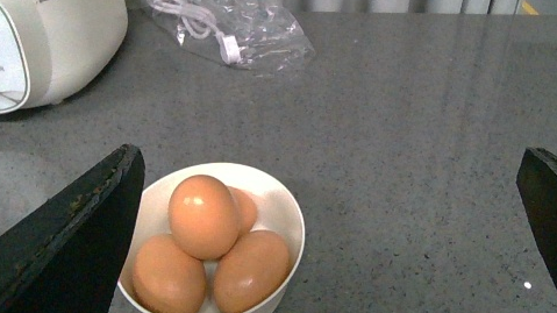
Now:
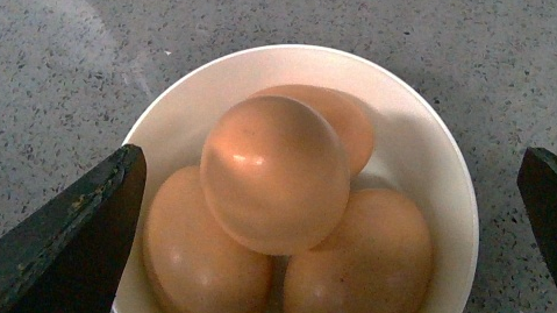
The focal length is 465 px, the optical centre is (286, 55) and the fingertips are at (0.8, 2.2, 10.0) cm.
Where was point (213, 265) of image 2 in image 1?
[175, 275]
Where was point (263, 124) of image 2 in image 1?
[197, 185]
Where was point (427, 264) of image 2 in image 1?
[285, 262]
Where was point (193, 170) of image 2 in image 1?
[159, 235]
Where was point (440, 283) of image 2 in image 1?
[290, 271]
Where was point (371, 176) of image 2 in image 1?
[256, 230]
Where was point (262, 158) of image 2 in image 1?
[198, 199]
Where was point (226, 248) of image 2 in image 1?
[181, 262]
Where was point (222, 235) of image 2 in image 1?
[179, 255]
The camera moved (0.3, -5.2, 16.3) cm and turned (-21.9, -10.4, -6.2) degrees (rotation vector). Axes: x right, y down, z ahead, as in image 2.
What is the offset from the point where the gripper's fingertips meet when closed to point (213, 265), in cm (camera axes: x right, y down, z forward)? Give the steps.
Match in image 1: (175, 275)
Lens distortion: small
Without the rotation = (175, 275) rotated by (21.9, 10.4, 6.2) degrees = (257, 73)
Disparity in y = 73 − 265 = -192 px
Pixels from centre = 73 − 55 = 18 px
Depth = (focal length × move down − pixels from centre × move ahead) / disparity = (465 × (-5.2) − 18 × 16.3) / (-192) = (-2418 − 293.4) / (-192) = -2711.4 / (-192) = 14.1 cm
Right of the camera = (x − centre x) × depth / focal length = (213 − 286) × 14.1 / 465 = -2.2 cm
Down from the camera = (y − centre y) × depth / focal length = (265 − 55) × 14.1 / 465 = 6.4 cm
Offset = (right, down, depth) − fingertips = (-2.2, 6.4, 14.1) − (0.8, 2.2, 10.0) = (-3.0, 4.2, 4.1) cm
Is that point where the fingertips would close? no
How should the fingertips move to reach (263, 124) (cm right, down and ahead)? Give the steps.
Match in image 1: (197, 185)
Lens distortion: small
Without the rotation = (197, 185) rotated by (21.9, 10.4, 6.2) degrees = (281, -2)
Disparity in y = -2 − 124 = -126 px
Pixels from centre = -2 − 55 = -57 px
Depth = (focal length × move down − pixels from centre × move ahead) / disparity = (465 × (-5.2) − (-57) × 16.3) / (-126) = (-2418 − (-929.1)) / (-126) = -1488.9 / (-126) = 11.8 cm
Right of the camera = (x − centre x) × depth / focal length = (263 − 286) × 11.8 / 465 = -0.6 cm
Down from the camera = (y − centre y) × depth / focal length = (124 − 55) × 11.8 / 465 = 1.8 cm
Offset = (right, down, depth) − fingertips = (-0.6, 1.8, 11.8) − (0.8, 2.2, 10.0) = (-1.4, -0.4, 1.8) cm
Is that point where the fingertips would close? no
